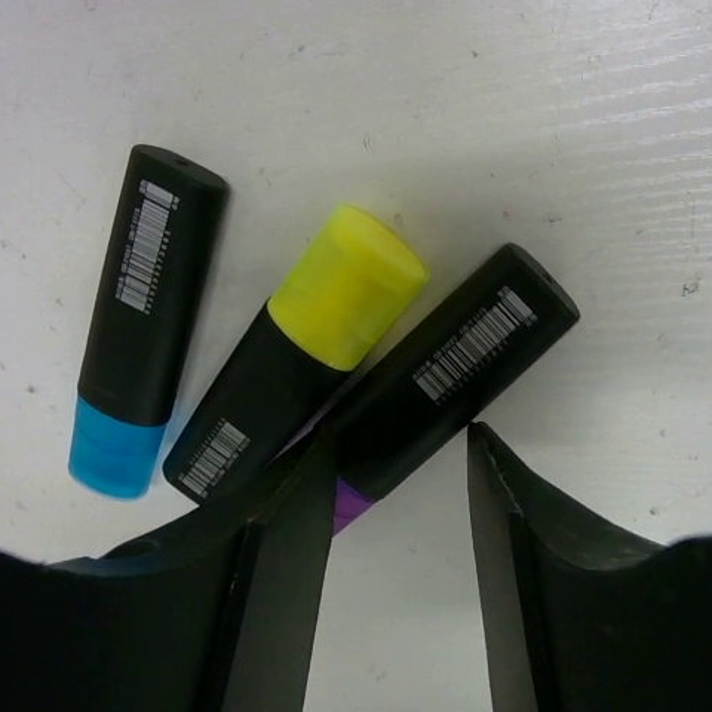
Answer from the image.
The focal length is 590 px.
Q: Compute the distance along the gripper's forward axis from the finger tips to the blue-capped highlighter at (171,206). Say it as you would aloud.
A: Three centimetres.
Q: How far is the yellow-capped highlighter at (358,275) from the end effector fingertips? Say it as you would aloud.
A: Four centimetres.
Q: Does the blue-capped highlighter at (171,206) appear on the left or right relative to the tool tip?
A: Left.
